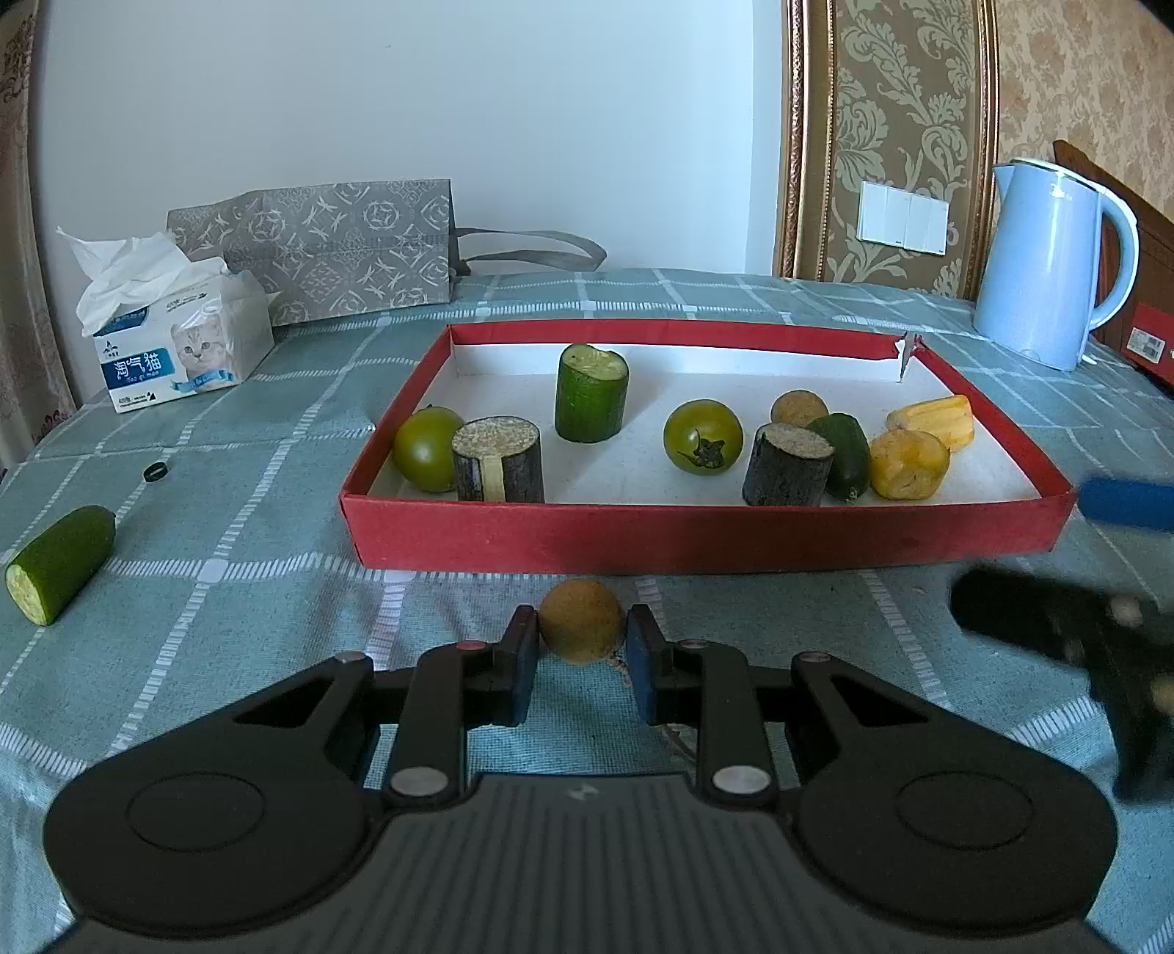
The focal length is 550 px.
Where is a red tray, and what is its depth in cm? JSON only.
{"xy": [393, 531], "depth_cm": 18.1}
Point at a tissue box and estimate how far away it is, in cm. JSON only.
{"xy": [205, 336], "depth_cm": 31.8}
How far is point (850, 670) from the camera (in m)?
0.083
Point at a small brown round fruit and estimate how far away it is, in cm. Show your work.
Position in the image: (580, 617)
Endpoints: (550, 590), (612, 652)
Size in pixels = √((612 - 550)² + (652 - 590)²) = 88 px
Physical size ≈ 2.4 cm
Distance = focal length · physical size / size in pixels = 550 · 2.4 / 88 = 15.0 cm
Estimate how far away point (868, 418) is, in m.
0.294
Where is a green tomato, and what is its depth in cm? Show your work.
Position in the image: (703, 432)
Endpoints: (663, 437), (742, 437)
Size in pixels = 742 - 663 = 79 px
Physical size ≈ 3.4 cm
Distance = focal length · physical size / size in pixels = 550 · 3.4 / 79 = 23.7 cm
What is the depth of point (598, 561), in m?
0.189
